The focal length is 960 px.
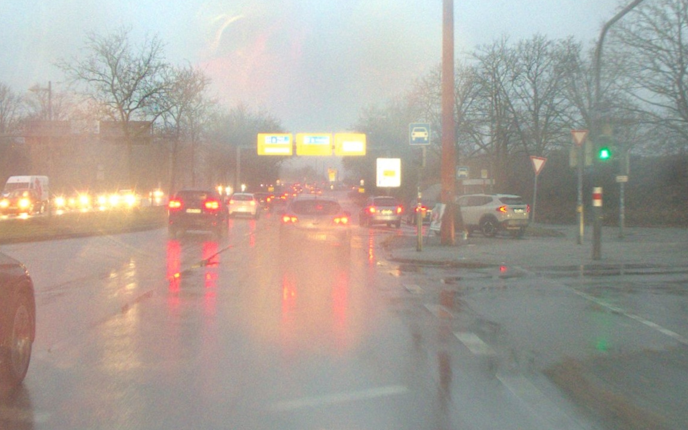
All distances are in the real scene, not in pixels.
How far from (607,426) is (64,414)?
390cm

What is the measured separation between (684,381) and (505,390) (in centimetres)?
144

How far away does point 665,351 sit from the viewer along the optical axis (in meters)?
9.44

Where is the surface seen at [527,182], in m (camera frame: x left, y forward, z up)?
(-7.63, 40.11, 1.31)

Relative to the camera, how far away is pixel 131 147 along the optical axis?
2336 inches

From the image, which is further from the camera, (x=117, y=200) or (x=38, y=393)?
(x=117, y=200)

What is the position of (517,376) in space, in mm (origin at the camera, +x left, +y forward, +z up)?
(-1505, 8443, -1340)

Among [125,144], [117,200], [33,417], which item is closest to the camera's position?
[33,417]

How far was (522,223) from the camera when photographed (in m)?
36.5

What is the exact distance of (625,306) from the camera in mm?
37256

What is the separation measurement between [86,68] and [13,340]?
53.6 metres

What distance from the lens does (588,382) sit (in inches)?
316

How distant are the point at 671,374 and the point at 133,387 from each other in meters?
4.52

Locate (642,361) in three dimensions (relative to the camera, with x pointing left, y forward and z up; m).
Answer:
(-2.73, 8.91, -1.28)

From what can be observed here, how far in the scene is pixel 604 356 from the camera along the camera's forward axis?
9081 mm

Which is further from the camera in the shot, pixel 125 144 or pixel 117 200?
pixel 117 200

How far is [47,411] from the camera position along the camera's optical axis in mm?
6784

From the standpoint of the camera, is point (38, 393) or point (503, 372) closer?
point (38, 393)

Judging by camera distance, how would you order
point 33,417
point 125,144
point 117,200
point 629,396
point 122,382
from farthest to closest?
point 117,200 → point 125,144 → point 122,382 → point 629,396 → point 33,417

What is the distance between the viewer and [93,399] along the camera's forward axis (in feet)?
23.5

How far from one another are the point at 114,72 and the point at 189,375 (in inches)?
2074

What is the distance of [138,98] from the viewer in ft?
191

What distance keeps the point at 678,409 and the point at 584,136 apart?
25.0m
